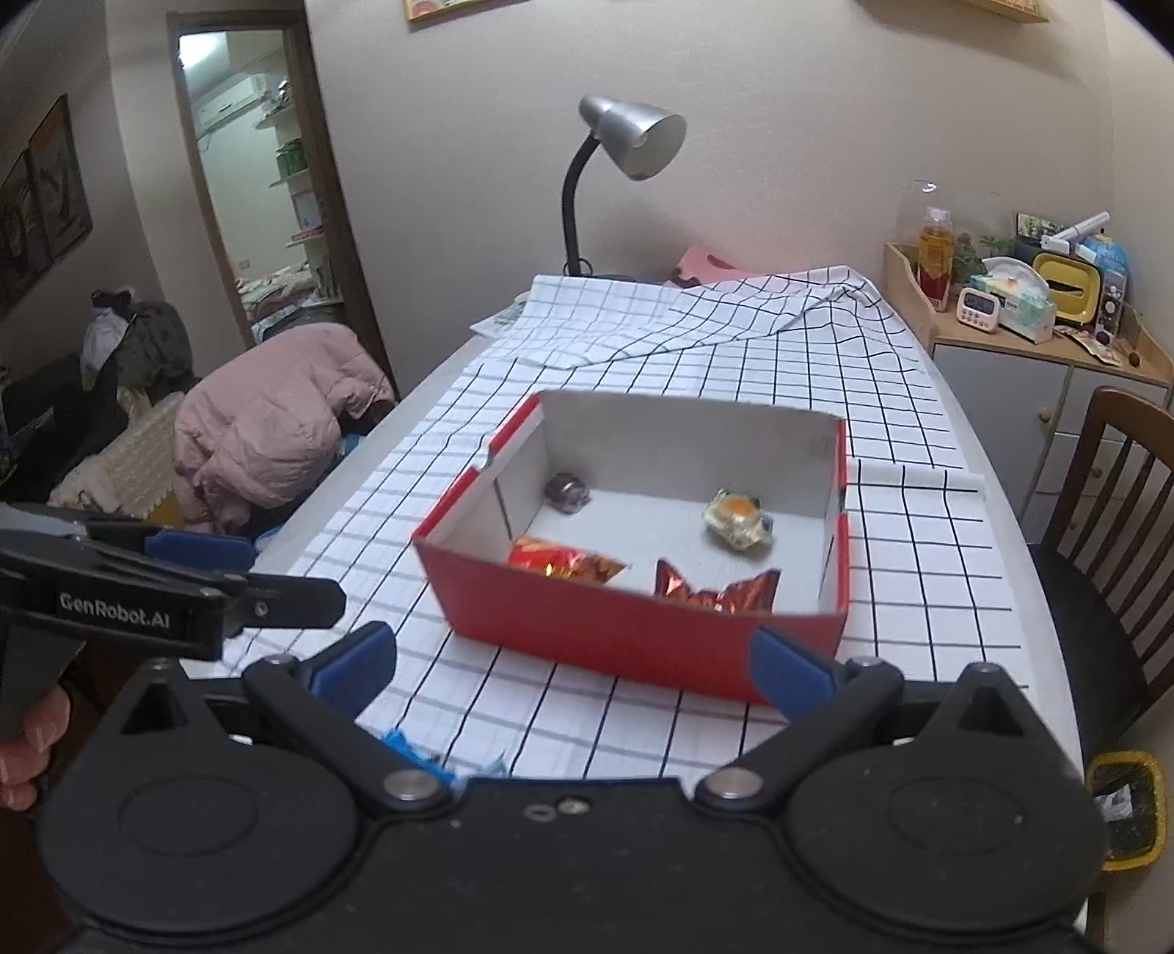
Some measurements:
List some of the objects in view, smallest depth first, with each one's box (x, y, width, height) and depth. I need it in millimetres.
1. red wrapped candy: [655, 559, 126, 54], 348 mm
2. red wrapped candy: [507, 536, 119, 48], 397 mm
3. dark wrapped candy: [544, 473, 46, 41], 514 mm
4. red cardboard box: [413, 390, 435, 312], 522 mm
5. white digital timer: [956, 287, 45, 46], 694 mm
6. silver desk lamp: [562, 95, 125, 182], 695 mm
7. orange bottle: [918, 207, 37, 105], 706 mm
8. pink jacket: [175, 323, 218, 209], 1001 mm

